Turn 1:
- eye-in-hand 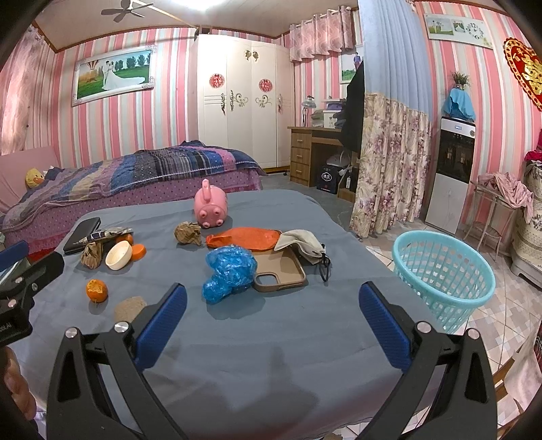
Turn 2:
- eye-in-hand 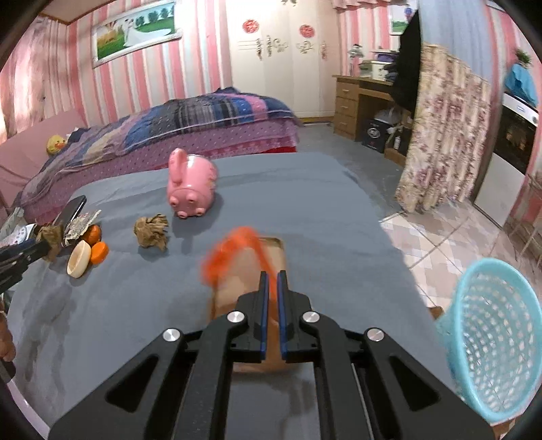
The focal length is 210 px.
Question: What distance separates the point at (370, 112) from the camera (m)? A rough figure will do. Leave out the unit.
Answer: 1.86

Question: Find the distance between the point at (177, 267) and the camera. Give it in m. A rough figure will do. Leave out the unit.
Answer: 0.23

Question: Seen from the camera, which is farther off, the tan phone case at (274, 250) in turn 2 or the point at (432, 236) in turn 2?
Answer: point at (432, 236) in turn 2

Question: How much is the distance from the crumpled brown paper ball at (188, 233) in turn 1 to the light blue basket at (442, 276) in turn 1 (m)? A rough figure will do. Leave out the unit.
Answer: 0.60

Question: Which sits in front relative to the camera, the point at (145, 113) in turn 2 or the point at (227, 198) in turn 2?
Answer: point at (227, 198) in turn 2

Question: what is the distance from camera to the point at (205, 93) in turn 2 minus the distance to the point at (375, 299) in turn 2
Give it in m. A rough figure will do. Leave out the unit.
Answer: 2.30

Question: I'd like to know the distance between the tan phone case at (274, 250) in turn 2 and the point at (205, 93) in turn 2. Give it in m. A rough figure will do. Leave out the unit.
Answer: 3.09

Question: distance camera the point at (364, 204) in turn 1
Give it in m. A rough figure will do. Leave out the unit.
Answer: 1.22

